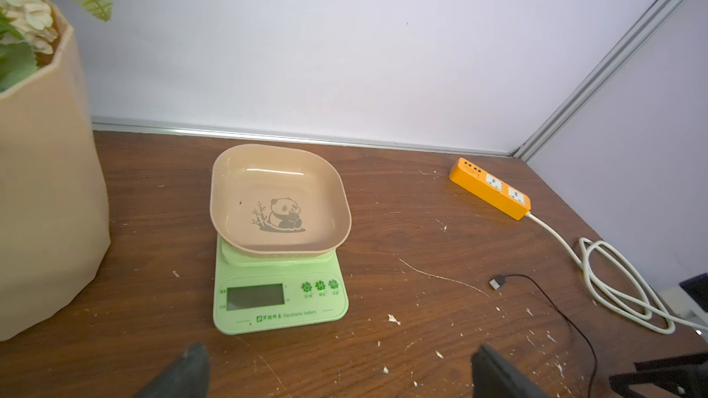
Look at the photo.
How should I move, left or right, to get my gripper in line with the scale at x=279, y=282? Tell me briefly.
Left.
Approach-axis distance from fingertips to the scale at x=279, y=282, please. In cm, please. Tell me briefly.
Around 14.5cm to go.
